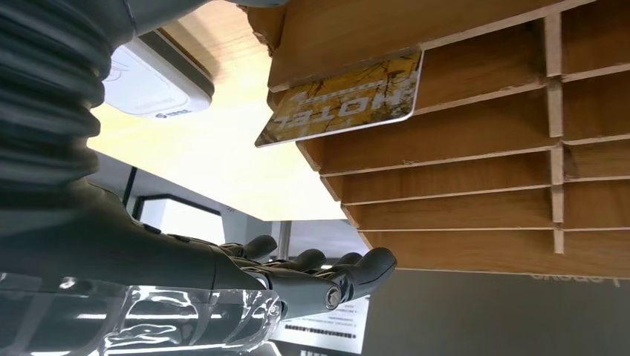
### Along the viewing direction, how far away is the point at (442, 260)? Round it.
18 cm

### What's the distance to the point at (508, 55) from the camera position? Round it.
10 cm

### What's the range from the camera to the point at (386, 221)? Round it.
18 cm

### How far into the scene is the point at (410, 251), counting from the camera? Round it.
19 cm

